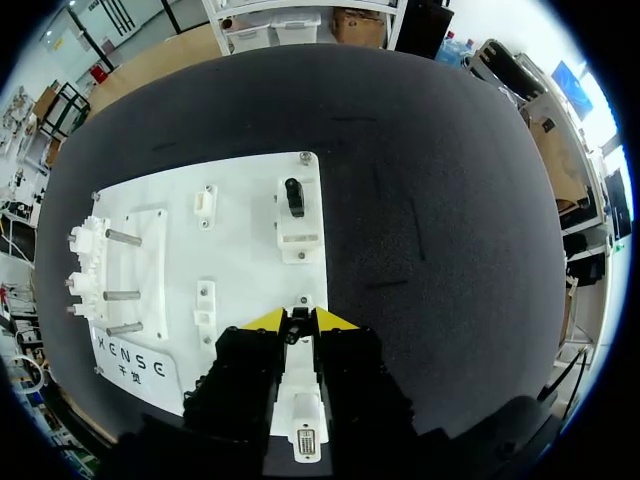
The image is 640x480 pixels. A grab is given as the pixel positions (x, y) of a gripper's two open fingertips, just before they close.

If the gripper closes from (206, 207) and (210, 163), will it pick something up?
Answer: No

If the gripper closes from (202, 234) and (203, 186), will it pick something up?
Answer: Yes

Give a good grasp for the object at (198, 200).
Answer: [[189, 209], [224, 209]]

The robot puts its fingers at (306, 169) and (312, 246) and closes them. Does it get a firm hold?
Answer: Yes

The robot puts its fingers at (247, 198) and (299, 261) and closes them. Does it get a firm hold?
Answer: No

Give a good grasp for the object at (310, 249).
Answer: [[273, 237], [310, 174]]

